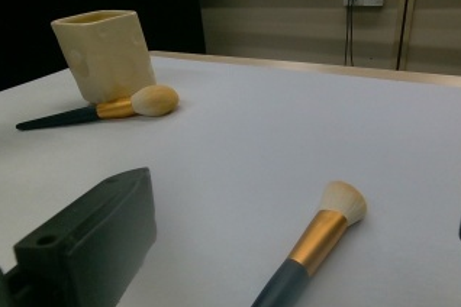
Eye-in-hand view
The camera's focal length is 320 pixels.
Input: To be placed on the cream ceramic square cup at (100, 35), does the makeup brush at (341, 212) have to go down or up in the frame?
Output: up
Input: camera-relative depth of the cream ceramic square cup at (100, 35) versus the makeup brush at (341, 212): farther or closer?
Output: farther
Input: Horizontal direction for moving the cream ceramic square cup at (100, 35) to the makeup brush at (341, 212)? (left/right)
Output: right
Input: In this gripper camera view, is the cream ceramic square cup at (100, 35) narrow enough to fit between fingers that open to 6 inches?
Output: Yes
